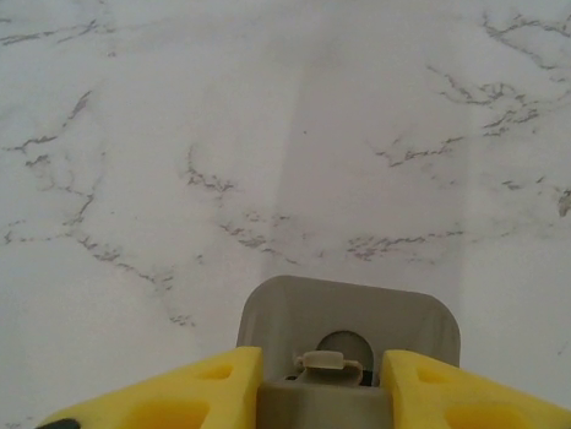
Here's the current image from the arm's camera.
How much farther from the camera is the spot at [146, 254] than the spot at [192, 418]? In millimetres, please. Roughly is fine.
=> 64 millimeters
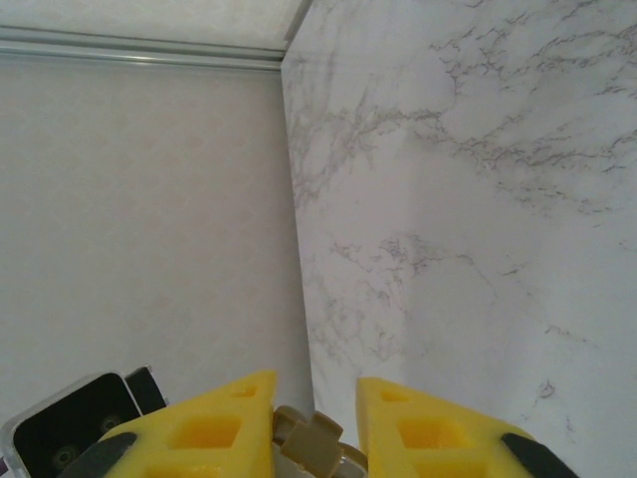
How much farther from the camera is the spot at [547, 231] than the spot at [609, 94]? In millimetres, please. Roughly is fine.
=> 37 millimeters
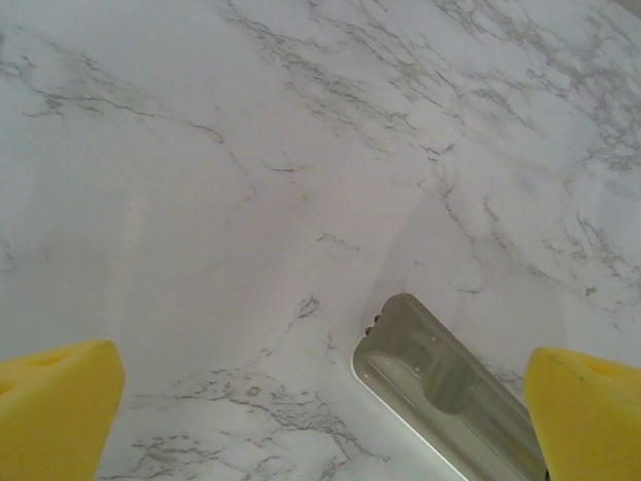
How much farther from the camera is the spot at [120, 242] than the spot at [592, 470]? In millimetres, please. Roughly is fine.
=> 90 millimeters
